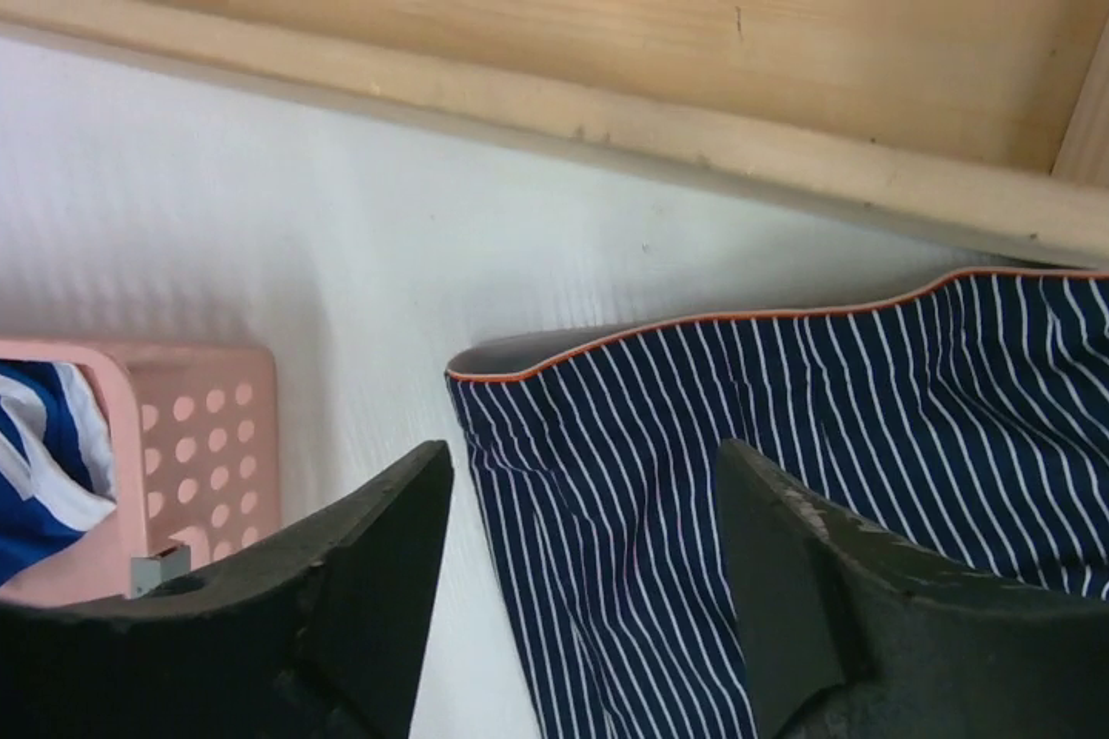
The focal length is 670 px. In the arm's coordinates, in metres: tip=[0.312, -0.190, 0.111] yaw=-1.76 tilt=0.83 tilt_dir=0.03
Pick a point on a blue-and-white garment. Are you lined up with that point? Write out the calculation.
Blue-and-white garment: at (20, 461)
Going straight down, the gripper lands at: (645, 402)
Error right in the picture ~ -0.283 m
Error up in the picture ~ -0.032 m
Picture right, in the arm's axes = (cos(yaw), sin(yaw)) = (cos(-1.76), sin(-1.76)) = (-0.188, -0.982)
Picture up, in the arm's axes = (-sin(yaw), cos(yaw)) = (0.982, -0.188)
Move = error right * picture right + error up * picture up = -0.283 * (-0.188, -0.982) + (-0.032) * (0.982, -0.188) = (0.022, 0.284) m
Goal = tip + move = (0.312, -0.190) + (0.022, 0.284) = (0.334, 0.094) m
Length of the move = sqrt(0.022**2 + 0.284**2) = 0.285 m
Lined up (within 0.02 m)? 0.285 >= 0.02, so no
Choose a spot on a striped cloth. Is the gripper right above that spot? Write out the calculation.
Striped cloth: at (1000, 408)
Going straight down, the gripper lands at: (645, 402)
Error right in the picture ~ 0.115 m
Error up in the picture ~ 0.001 m
Picture right, in the arm's axes = (cos(yaw), sin(yaw)) = (cos(-1.76), sin(-1.76)) = (-0.188, -0.982)
Picture up, in the arm's axes = (-sin(yaw), cos(yaw)) = (0.982, -0.188)
Move = error right * picture right + error up * picture up = 0.115 * (-0.188, -0.982) + 0.001 * (0.982, -0.188) = (-0.021, -0.113) m
Goal = tip + move = (0.312, -0.190) + (-0.021, -0.113) = (0.291, -0.303) m
Length of the move = sqrt((-0.021)**2 + (-0.113)**2) = 0.115 m
Lined up (within 0.02 m)? 0.115 >= 0.02, so no
